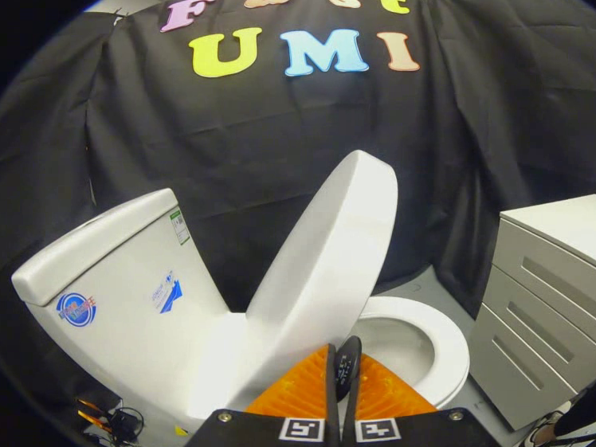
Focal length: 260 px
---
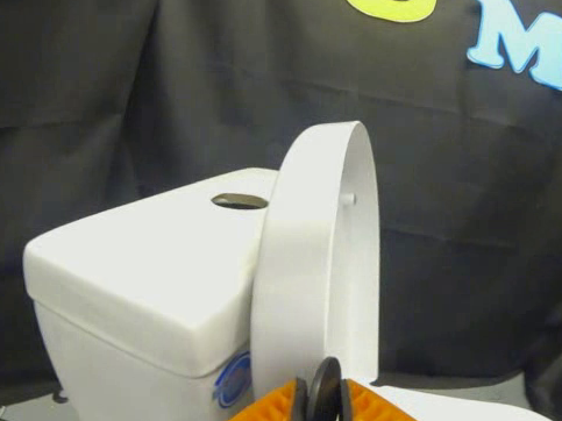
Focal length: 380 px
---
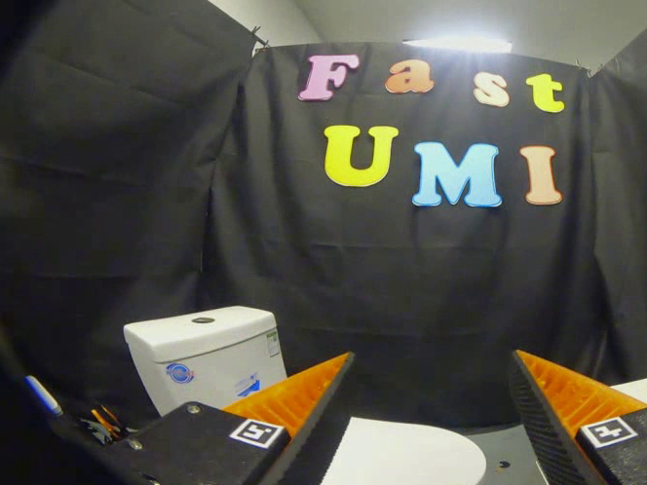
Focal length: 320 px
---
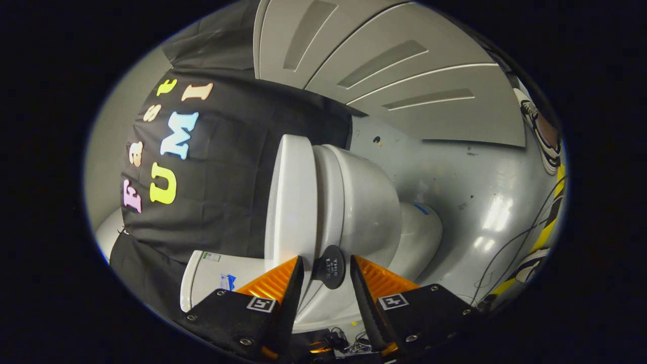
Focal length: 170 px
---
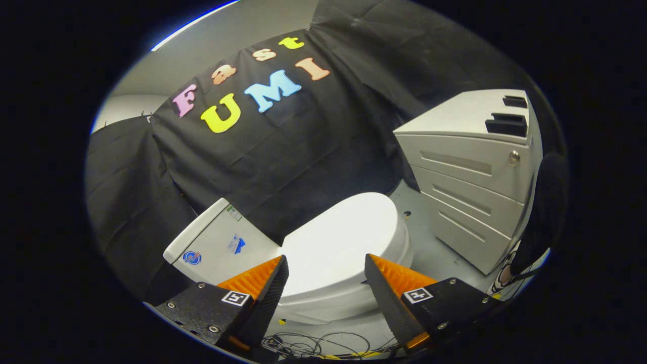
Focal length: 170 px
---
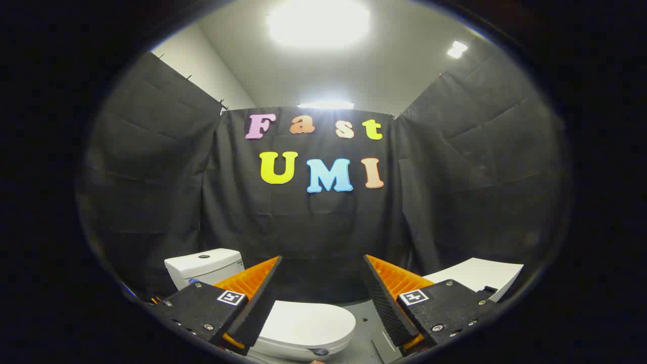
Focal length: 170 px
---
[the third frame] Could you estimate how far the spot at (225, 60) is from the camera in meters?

1.473 m.

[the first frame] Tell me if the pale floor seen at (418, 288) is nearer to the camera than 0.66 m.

Nope.

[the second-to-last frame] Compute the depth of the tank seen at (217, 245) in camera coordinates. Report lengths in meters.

0.331 m.

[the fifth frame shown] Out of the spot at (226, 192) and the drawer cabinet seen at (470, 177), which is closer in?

The drawer cabinet seen at (470, 177).

